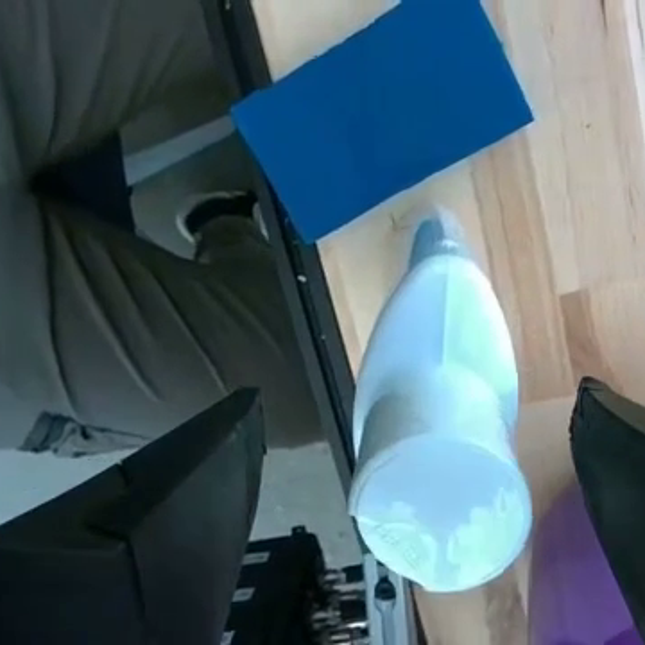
Question: Pulling the white-topped bottle at 439,416 to centre it in the picture: is the trailing edge its left or right side?
A. right
B. left
Answer: A

Question: If the hand sits mid-frame, which side of it, left or right, has more room to spare because of the white-topped bottle at 439,416?
A. left
B. right
Answer: A

Question: By the rule that equal-sized things look smaller with distance, which of two equal-sized objects at these positions would seem largest, the white-topped bottle at 439,416 or the blue sponge?
A. the white-topped bottle
B. the blue sponge
Answer: A

Question: Does the white-topped bottle at 439,416 fall short of being as close to the camera as the blue sponge?
A. no
B. yes
Answer: A

